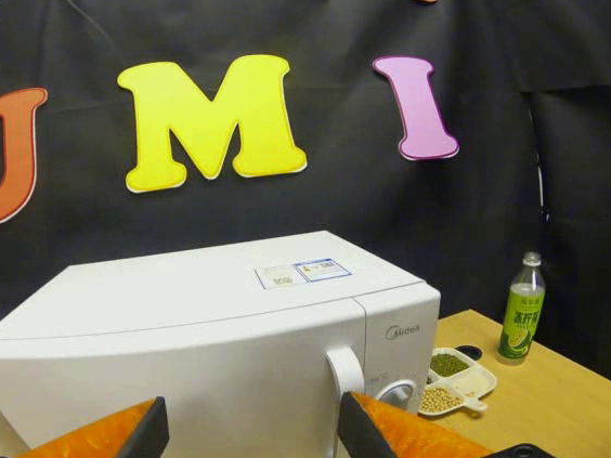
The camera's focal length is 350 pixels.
point column 446, row 44 z distance from camera (mm):
705
point column 35, row 391 observed depth (mm):
172
relative depth point column 419, row 129 wrt point column 146, row 33 (mm):
190
